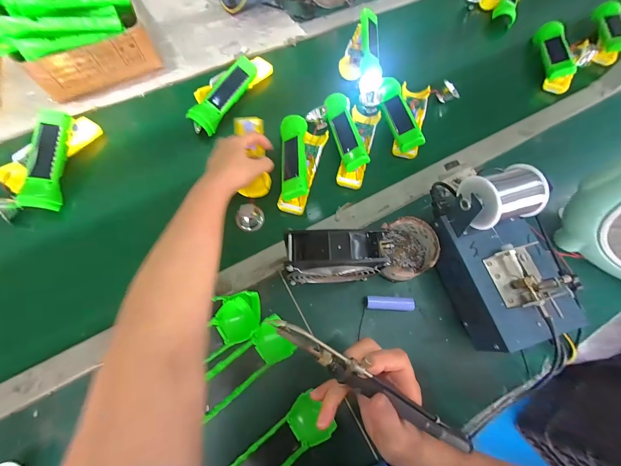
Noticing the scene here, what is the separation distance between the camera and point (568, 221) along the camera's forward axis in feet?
1.286

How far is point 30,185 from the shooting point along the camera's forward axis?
1.321 feet

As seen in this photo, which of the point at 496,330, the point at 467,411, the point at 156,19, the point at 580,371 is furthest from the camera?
the point at 580,371

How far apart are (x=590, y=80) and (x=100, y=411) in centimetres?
95.0

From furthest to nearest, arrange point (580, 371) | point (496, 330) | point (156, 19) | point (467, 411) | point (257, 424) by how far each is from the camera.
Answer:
1. point (580, 371)
2. point (156, 19)
3. point (257, 424)
4. point (467, 411)
5. point (496, 330)

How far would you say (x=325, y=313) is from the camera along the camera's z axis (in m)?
0.378

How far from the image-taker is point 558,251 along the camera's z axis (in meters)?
0.419

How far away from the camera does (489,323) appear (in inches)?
12.61

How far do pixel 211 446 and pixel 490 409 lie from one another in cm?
38.1

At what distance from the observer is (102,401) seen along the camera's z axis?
0.173m

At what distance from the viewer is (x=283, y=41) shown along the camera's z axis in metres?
0.575

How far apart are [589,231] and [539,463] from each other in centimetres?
106.2

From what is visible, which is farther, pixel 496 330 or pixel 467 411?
pixel 467 411

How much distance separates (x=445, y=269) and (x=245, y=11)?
688mm

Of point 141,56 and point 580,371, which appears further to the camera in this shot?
point 580,371

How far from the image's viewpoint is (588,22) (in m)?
0.599

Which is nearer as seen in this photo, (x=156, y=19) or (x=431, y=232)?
(x=431, y=232)

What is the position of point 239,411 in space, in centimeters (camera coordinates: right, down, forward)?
(-11.0, 27.7, 40.9)

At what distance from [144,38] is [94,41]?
3.16 inches

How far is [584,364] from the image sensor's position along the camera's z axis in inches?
35.73

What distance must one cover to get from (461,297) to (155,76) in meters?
0.670

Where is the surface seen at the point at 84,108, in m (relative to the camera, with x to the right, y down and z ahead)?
(-0.421, -0.231, 0.490)

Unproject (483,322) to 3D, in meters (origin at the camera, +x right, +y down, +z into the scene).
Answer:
(0.216, 0.112, 0.331)
